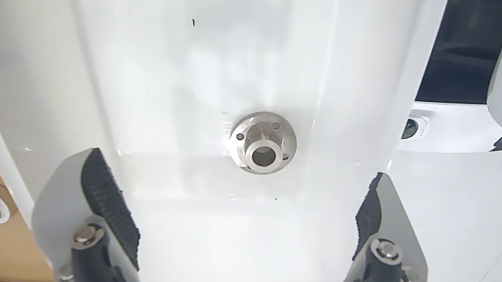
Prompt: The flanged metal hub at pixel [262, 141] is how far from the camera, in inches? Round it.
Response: About 8in.

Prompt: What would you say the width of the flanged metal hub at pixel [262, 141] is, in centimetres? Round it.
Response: About 6cm.

